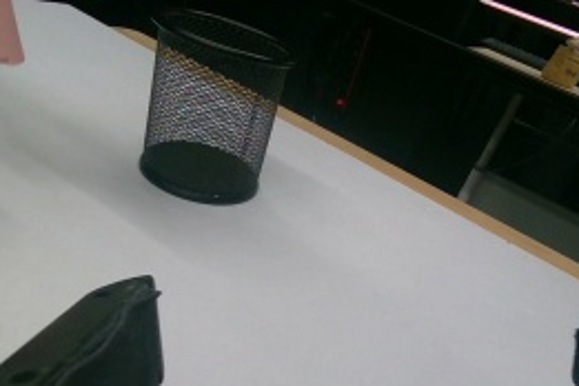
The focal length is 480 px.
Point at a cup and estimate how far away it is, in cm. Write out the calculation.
Position in the image: (222, 61)
Opposite edges: (152, 94), (272, 126)
Size in pixels = √((272 − 152)² + (126 − 94)²) = 124 px
Physical size ≈ 7.5 cm
Distance from the camera = focal length × physical size / size in pixels = 480 × 7.5 / 124 = 29.0 cm
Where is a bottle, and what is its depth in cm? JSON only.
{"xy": [569, 61], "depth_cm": 112.8}
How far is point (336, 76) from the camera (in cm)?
183.8
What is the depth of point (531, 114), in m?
1.563
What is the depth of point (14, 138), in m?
0.304
